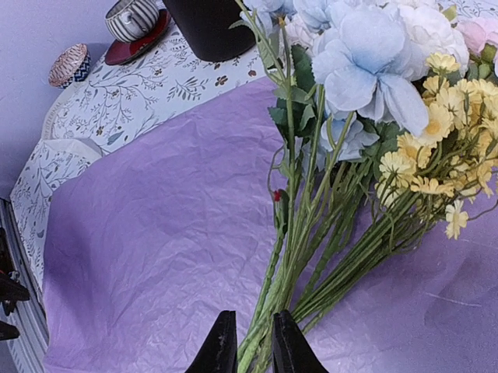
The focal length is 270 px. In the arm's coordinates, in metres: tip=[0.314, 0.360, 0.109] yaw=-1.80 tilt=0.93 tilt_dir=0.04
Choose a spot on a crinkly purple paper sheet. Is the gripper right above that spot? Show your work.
Crinkly purple paper sheet: pixel (161, 235)
Going straight down, the gripper lands at: (290, 311)
Error right in the picture ≈ -0.125 m
Error up in the picture ≈ 0.068 m
Picture right, in the arm's axes = (cos(yaw), sin(yaw)) = (cos(-1.80), sin(-1.80)) = (-0.227, -0.974)
Picture up, in the arm's axes = (-sin(yaw), cos(yaw)) = (0.974, -0.227)
Move = error right * picture right + error up * picture up = -0.125 * (-0.227, -0.974) + 0.068 * (0.974, -0.227) = (0.095, 0.106) m
New position = tip + move = (0.314, 0.360) + (0.095, 0.106) = (0.409, 0.466) m
Length of the move = sqrt(0.095^2 + 0.106^2) = 0.142 m
Lined up (within 0.02 m)? 0.142 >= 0.02, so no
